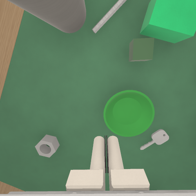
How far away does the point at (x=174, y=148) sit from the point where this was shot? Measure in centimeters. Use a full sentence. From the lens, the point at (x=174, y=148) is about 18.9 centimeters away.
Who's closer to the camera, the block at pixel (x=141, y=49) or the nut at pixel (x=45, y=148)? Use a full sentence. Looking at the block at pixel (x=141, y=49) and the nut at pixel (x=45, y=148), what sits nearer the lens is the block.
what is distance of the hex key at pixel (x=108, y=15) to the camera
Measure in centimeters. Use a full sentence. From where the picture was taken, the hex key at pixel (x=108, y=15) is about 13.9 centimeters away.
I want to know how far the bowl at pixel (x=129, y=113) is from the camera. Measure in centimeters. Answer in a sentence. The distance between the camera and the bowl at pixel (x=129, y=113) comes out to 17.4 centimeters.
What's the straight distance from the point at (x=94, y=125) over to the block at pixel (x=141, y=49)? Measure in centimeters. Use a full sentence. The segment joining the point at (x=94, y=125) and the block at pixel (x=141, y=49) has a length of 13.9 centimeters.
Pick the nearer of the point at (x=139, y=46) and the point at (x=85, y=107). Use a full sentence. Depth-wise, of the point at (x=139, y=46) and the point at (x=85, y=107), the nearer is the point at (x=139, y=46).
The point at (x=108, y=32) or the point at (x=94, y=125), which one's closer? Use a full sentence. Of the two, the point at (x=94, y=125) and the point at (x=108, y=32), the one nearest the camera is the point at (x=108, y=32).
